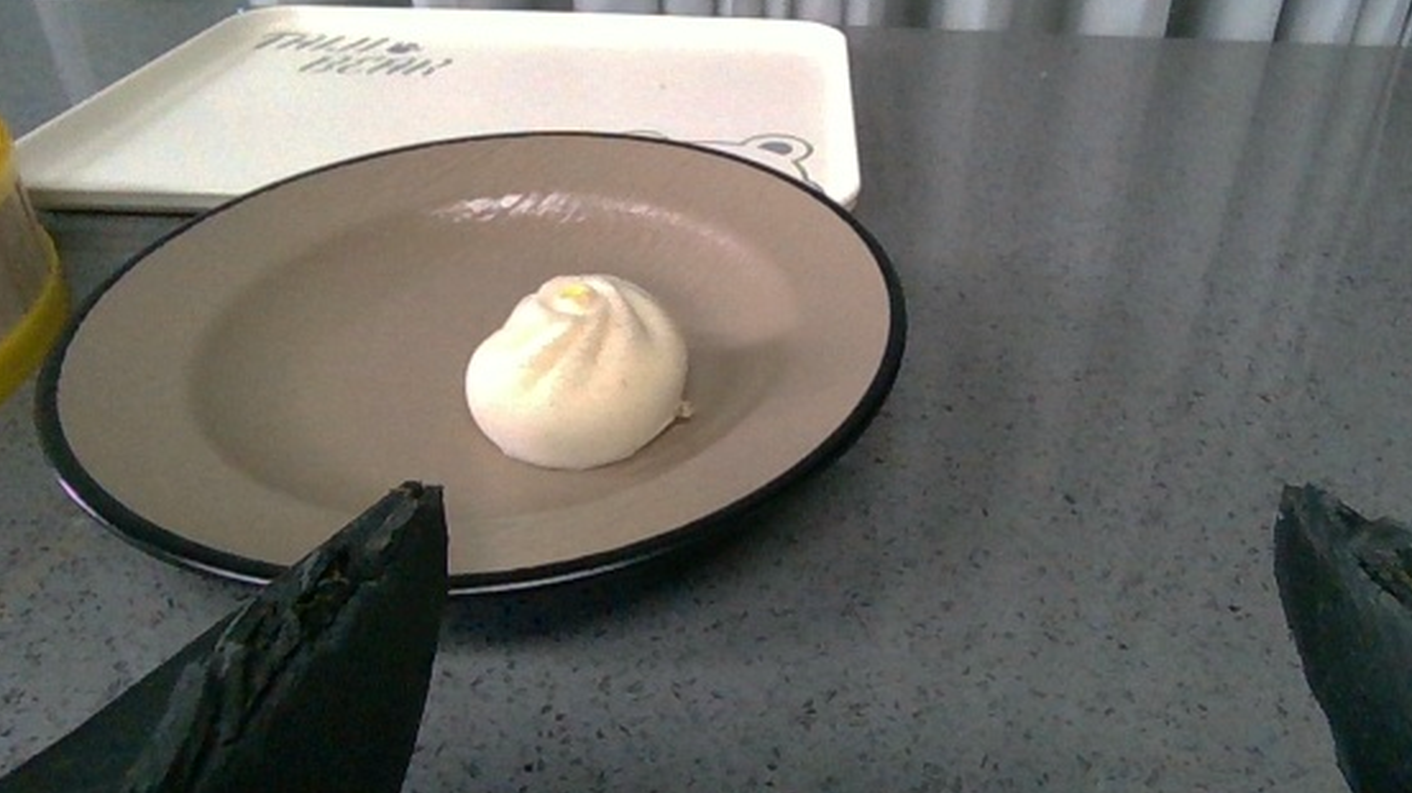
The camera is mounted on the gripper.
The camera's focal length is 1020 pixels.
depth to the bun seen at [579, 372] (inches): 9.7
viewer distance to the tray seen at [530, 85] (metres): 0.573
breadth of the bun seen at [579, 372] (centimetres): 5.5
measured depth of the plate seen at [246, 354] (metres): 0.289
